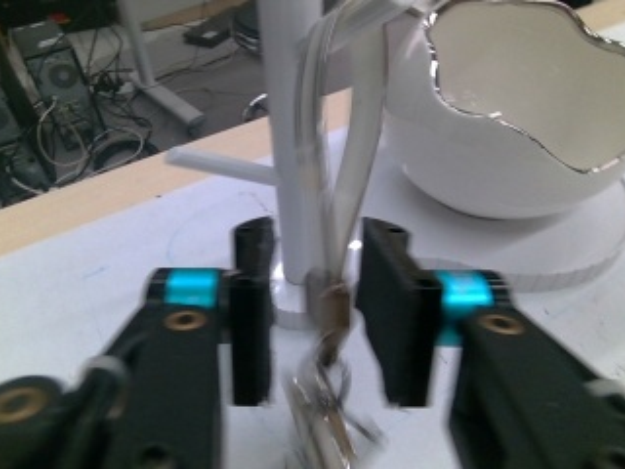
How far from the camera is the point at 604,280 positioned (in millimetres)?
249

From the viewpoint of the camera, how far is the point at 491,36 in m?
0.259

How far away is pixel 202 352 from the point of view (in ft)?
0.199

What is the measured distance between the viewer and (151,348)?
0.198 ft

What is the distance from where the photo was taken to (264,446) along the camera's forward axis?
184 mm

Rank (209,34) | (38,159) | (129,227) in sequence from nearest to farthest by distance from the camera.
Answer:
(129,227)
(38,159)
(209,34)

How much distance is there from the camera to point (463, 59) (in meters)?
0.261

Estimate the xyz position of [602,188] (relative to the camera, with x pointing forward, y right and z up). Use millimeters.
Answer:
(221, 143, 23)

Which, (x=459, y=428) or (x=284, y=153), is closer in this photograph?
(x=459, y=428)

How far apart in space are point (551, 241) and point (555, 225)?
1.4 centimetres

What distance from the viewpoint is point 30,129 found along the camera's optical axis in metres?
1.224

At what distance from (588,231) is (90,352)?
28.5 cm

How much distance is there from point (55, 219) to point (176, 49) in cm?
201.5

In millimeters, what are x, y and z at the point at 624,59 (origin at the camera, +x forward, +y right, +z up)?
(245, 169, 95)

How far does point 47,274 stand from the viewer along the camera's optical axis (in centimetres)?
24.9

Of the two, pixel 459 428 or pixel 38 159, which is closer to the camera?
pixel 459 428

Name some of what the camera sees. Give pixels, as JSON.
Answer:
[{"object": "pale strap", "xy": [356, 159]}]

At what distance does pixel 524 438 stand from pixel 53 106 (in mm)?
1615
